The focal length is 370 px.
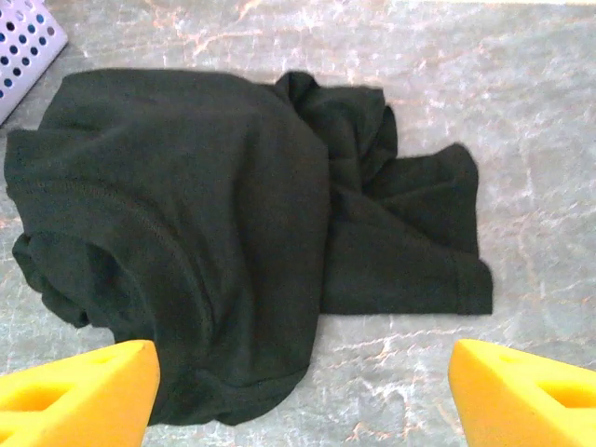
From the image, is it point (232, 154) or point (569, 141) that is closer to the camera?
point (232, 154)

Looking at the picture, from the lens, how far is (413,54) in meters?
0.343

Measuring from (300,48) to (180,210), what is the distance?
0.817 feet

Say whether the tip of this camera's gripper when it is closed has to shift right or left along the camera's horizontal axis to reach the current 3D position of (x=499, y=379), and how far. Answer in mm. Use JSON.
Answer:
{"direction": "right", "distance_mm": 39}

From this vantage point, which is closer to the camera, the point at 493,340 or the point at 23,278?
the point at 493,340

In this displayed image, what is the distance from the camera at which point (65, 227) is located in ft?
0.603

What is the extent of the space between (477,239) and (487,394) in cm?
21.1

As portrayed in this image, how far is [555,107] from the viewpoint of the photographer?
0.301 m

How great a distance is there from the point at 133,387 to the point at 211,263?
0.363 feet

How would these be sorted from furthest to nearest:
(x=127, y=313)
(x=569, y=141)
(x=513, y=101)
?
(x=513, y=101) > (x=569, y=141) > (x=127, y=313)

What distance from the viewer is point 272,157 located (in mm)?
222

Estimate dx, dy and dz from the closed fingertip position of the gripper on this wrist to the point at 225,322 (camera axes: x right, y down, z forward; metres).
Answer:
(-0.042, 0.021, 0.105)

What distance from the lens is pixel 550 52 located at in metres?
0.323

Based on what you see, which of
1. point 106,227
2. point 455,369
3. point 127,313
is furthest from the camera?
point 127,313

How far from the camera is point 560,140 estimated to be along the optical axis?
0.949ft

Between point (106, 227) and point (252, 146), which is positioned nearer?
point (106, 227)

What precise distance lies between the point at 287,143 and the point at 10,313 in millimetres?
269

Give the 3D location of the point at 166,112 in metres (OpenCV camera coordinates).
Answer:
(-0.078, -0.062, 0.209)

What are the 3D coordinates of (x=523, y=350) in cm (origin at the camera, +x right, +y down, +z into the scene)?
(14.5, 8.5, 23.6)

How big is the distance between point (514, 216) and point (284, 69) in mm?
245

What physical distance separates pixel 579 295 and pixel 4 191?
0.491 meters

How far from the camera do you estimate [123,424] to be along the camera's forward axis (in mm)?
78

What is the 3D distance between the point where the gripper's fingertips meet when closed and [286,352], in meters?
0.134

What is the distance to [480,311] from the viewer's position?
0.778 feet

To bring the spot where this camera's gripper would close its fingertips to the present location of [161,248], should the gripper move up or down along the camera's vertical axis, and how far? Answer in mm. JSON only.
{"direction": "up", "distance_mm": 21}

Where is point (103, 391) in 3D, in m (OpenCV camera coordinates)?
(-0.039, 0.034, 0.071)

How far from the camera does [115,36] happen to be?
41.1cm
